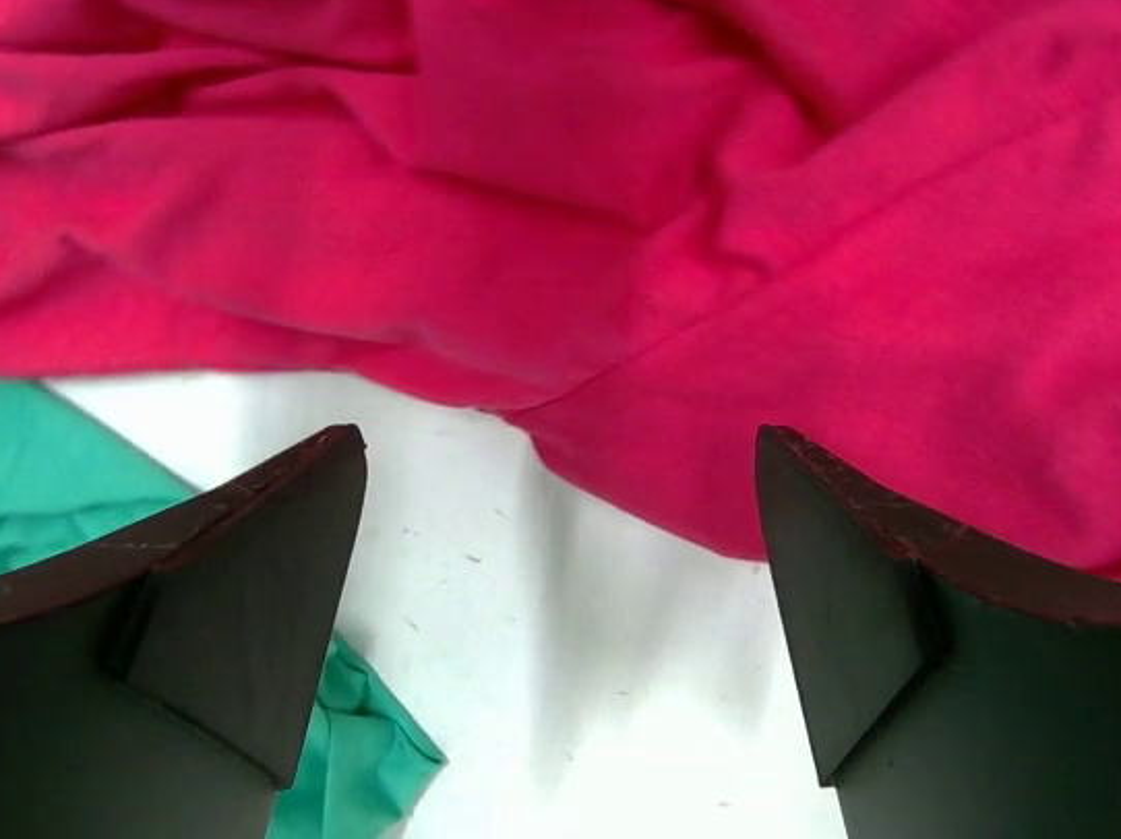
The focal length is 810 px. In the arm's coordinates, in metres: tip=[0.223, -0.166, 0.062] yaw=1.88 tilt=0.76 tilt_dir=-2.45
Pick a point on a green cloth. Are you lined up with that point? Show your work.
Green cloth: at (25, 478)
Going straight down, the gripper lands at: (614, 394)
Gap right in the picture ≈ -0.194 m
Gap up in the picture ≈ -0.041 m
Picture right, in the arm's axes = (cos(yaw), sin(yaw)) = (cos(1.88), sin(1.88)) = (-0.304, 0.953)
Picture up, in the arm's axes = (-sin(yaw), cos(yaw)) = (-0.953, -0.304)
Move = gap right × picture right + gap up × picture up = -0.194 × (-0.304, 0.953) + (-0.041) × (-0.953, -0.304) = (0.098, -0.172) m
Goal = tip + move = (0.223, -0.166) + (0.098, -0.172) = (0.321, -0.338) m
Length of the move = √(0.098² + (-0.172)²) = 0.198 m
Lined up (within 0.02 m)? 0.198 ≥ 0.02, so no
